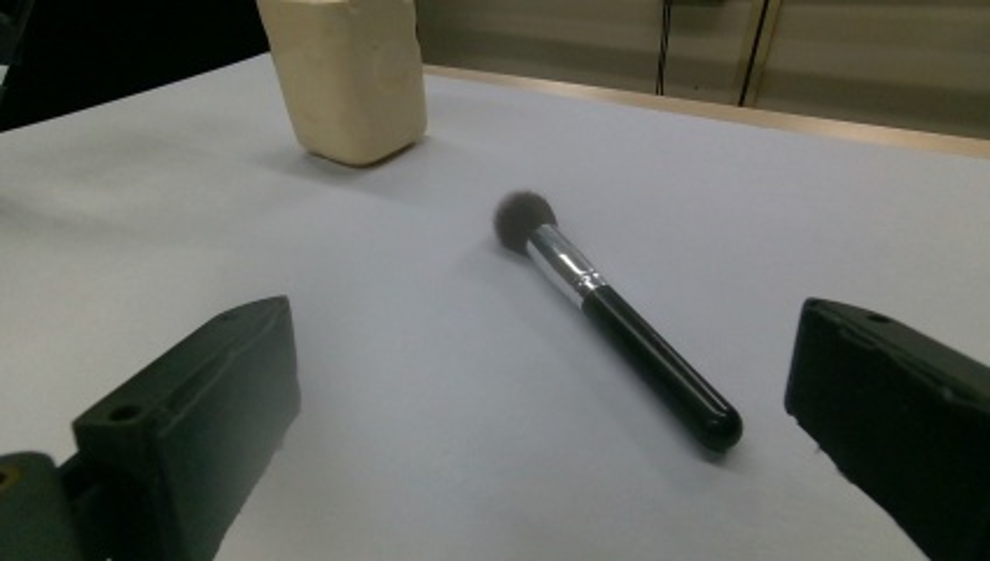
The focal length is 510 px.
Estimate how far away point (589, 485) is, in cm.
16.4
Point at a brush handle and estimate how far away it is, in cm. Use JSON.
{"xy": [706, 414], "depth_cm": 16.8}
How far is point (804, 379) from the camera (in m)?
0.08
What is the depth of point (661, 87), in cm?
142.2
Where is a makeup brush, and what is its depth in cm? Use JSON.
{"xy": [526, 232], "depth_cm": 25.5}
